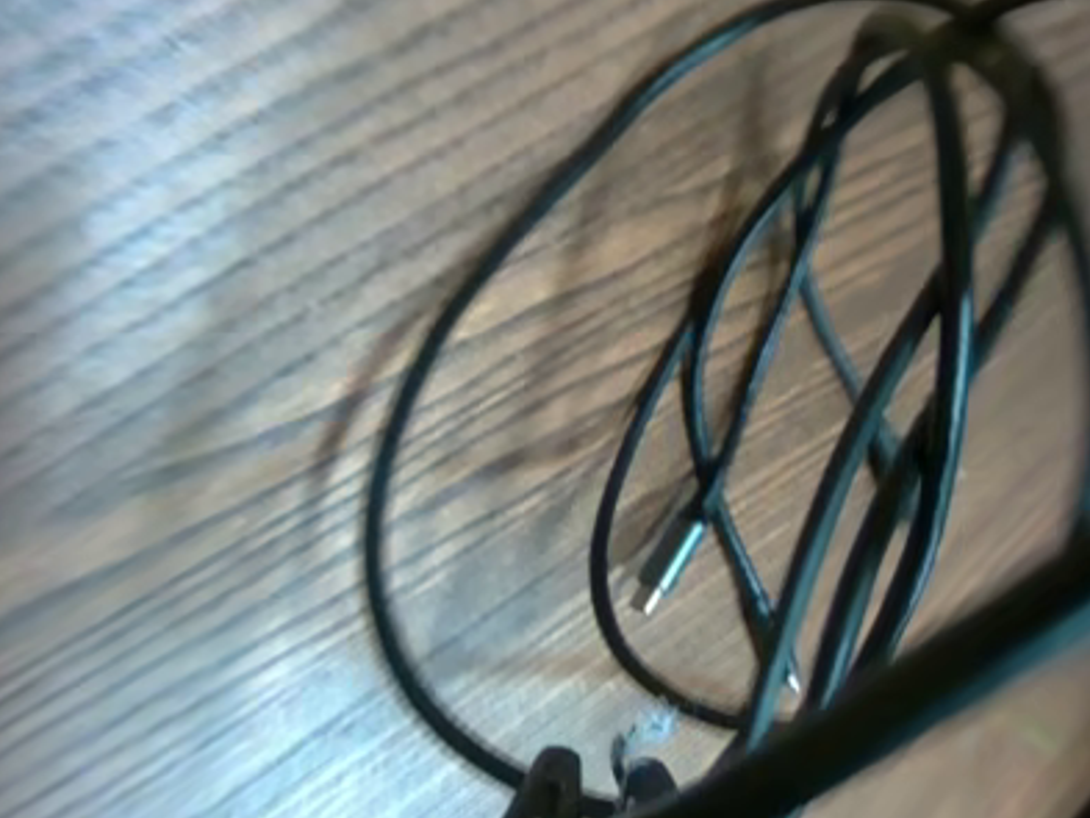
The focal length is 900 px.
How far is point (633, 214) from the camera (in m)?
0.227
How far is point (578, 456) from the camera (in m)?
0.233
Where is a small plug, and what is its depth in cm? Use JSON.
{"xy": [664, 561], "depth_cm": 25.7}
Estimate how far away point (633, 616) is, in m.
0.256
